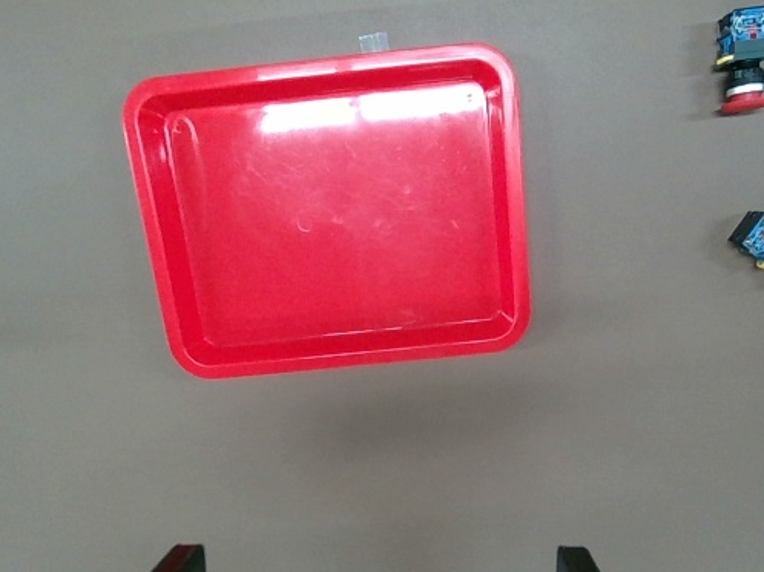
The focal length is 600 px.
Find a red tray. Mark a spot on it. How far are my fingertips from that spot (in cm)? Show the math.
Where the fingertips would meet: pixel (383, 559), depth ≈ 16.4 cm
Red tray: pixel (332, 204), depth ≈ 54.0 cm
Ahead = object depth − fingertip depth = 54.0 − 16.4 = 37.6 cm
Right of the fingertips ≈ -7.0 cm
Down from the fingertips ≈ -18.0 cm
Straight-line distance = √(ahead² + right² + down²) = √(37.6² + (-7.0)² + (-18.0)²) = 42.3 cm
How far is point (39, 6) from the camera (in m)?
0.50
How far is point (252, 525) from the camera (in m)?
0.62
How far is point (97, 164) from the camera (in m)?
0.53
